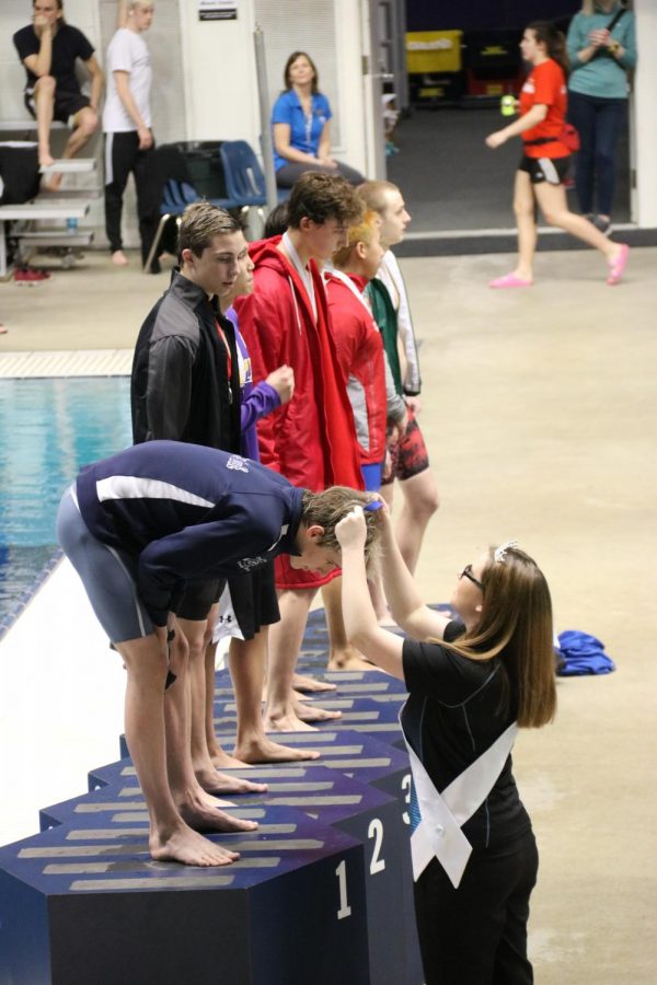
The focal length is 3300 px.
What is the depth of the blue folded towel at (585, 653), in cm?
1150.8
